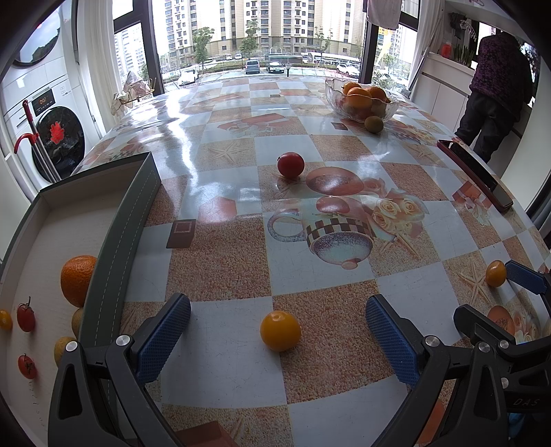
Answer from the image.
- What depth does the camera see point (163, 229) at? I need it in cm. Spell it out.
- Fifteen centimetres
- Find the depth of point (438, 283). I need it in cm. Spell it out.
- Twelve centimetres
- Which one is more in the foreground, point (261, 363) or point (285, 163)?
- Point (261, 363)
